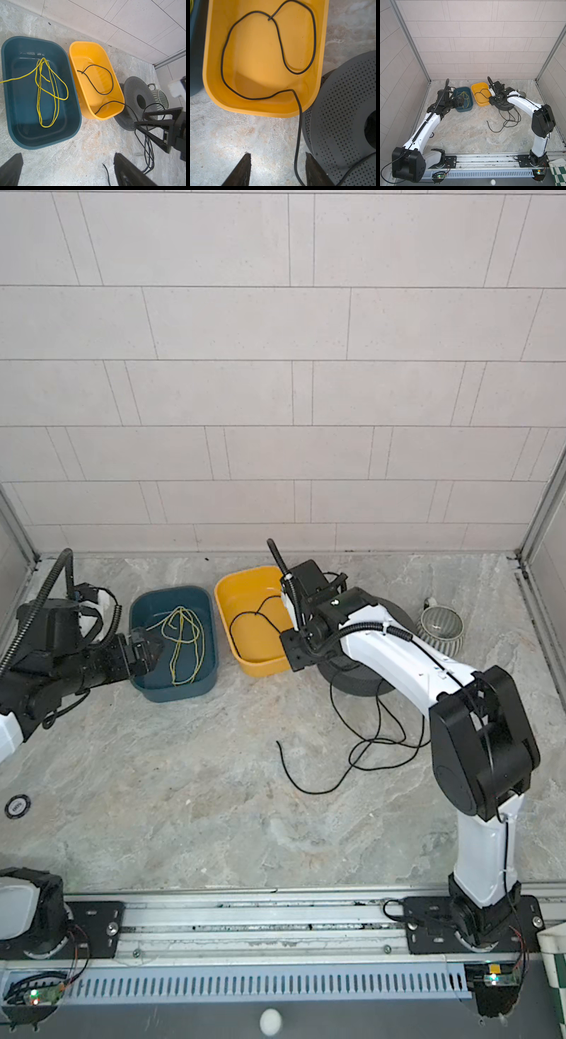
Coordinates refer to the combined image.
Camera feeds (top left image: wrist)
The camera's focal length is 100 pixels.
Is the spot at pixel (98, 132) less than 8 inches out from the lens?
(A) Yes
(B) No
(B)
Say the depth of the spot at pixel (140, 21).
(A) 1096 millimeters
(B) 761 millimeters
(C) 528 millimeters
(C)
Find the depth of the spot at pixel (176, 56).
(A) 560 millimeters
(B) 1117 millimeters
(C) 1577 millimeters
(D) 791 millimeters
(D)
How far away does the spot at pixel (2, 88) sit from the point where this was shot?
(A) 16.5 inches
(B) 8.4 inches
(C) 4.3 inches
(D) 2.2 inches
(B)
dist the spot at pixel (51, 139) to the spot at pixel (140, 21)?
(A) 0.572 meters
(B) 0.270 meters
(A)
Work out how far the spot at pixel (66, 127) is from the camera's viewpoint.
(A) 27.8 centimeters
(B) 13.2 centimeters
(A)
